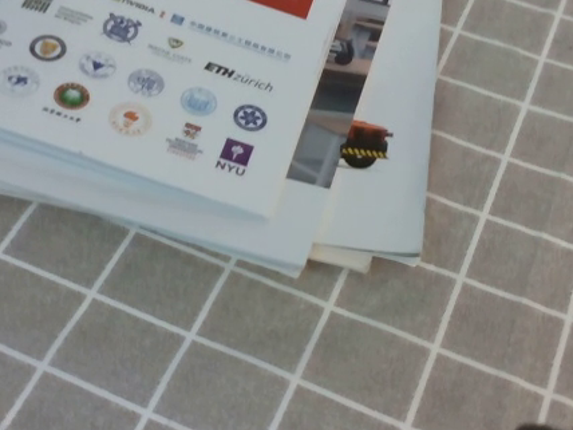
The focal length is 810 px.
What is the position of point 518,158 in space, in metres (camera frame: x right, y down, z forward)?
(0.114, -0.027, 0.412)

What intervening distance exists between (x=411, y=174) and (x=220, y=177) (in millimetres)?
90

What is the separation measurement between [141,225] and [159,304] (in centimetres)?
4.1

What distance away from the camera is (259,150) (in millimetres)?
384

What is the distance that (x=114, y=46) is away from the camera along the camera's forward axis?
0.403 meters

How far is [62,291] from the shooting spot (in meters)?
0.345

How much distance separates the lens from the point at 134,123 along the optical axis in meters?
0.380

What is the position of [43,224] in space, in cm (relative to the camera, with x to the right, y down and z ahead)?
(-11.0, 0.4, 36.4)

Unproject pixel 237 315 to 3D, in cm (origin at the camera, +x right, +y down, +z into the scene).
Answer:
(-2.1, 4.3, 34.7)

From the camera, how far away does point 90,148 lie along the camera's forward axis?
36.9cm

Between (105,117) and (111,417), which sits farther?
(105,117)

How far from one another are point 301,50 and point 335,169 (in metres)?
0.077

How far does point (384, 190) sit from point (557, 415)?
12.3 cm

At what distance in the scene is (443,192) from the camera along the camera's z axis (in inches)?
15.61

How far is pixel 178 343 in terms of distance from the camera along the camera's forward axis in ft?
1.102

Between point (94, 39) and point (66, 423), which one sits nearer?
point (66, 423)

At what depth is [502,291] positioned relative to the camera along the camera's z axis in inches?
14.42

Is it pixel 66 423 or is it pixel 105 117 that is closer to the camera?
pixel 66 423

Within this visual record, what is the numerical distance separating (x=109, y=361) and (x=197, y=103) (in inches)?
5.27

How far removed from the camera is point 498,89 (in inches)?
17.31
